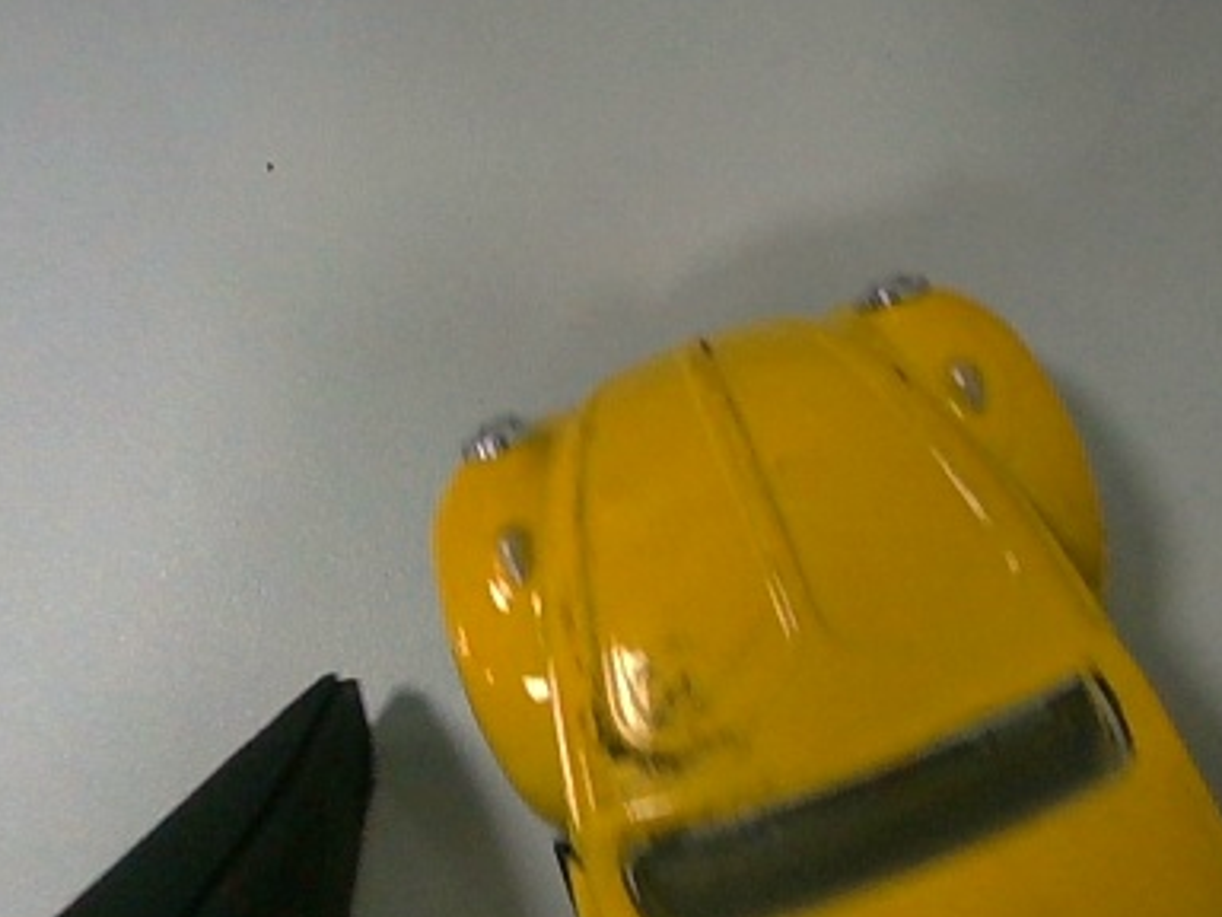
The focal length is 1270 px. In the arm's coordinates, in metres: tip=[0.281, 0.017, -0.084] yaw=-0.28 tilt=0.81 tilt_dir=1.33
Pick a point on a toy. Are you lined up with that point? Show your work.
Toy: at (914, 893)
Where the gripper would land if it went straight down: (800, 697)
Offset right in the picture ~ 0.006 m
Offset up in the picture ~ -0.013 m
Picture right, in the arm's axes = (cos(yaw), sin(yaw)) = (cos(-0.28), sin(-0.28)) = (0.961, -0.276)
Picture up, in the arm's axes = (-sin(yaw), cos(yaw)) = (0.276, 0.961)
Move = offset right * picture right + offset up * picture up = 0.006 * (0.961, -0.276) + (-0.013) * (0.276, 0.961) = (0.002, -0.014) m
Goal = tip + move = (0.281, 0.017) + (0.002, -0.014) = (0.283, 0.003) m
Length of the move = sqrt(0.002**2 + (-0.014)**2) = 0.014 m
Lined up (within 0.02 m)? 0.014 < 0.02, so yes
